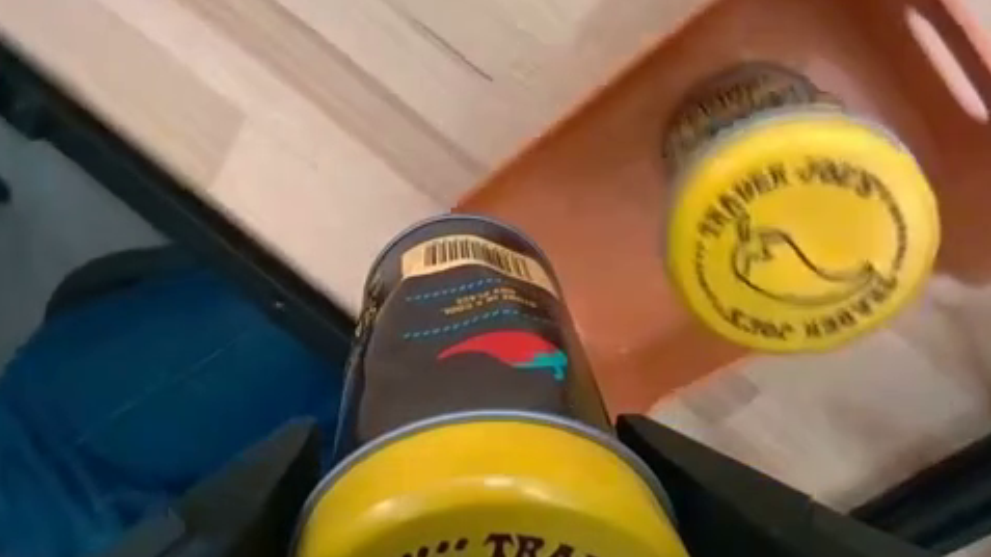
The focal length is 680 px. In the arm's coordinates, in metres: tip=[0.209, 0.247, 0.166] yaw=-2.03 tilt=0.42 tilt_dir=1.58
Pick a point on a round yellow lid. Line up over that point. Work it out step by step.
Round yellow lid: pixel (493, 520)
Going straight down, the gripper lands at: (476, 446)
Gap right in the image: about 0.012 m
Gap up in the image: about 0.021 m, ignoring height (the point only appears below the landing spot because of the viewpoint)
Image right, in the arm's axes = (cos(yaw), sin(yaw)) = (cos(-2.03), sin(-2.03)) = (-0.443, -0.896)
Image up, in the arm's axes = (-sin(yaw), cos(yaw)) = (0.896, -0.443)
Move = gap right * image right + gap up * image up = 0.012 * (-0.443, -0.896) + 0.021 * (0.896, -0.443) = (0.014, -0.020) m
Goal = tip + move = (0.209, 0.247) + (0.014, -0.020) = (0.223, 0.227) m
Length of the move = sqrt(0.014^2 + (-0.020)^2) = 0.024 m
Lined up before moving (within 0.02 m)? 0.024 >= 0.02, so no
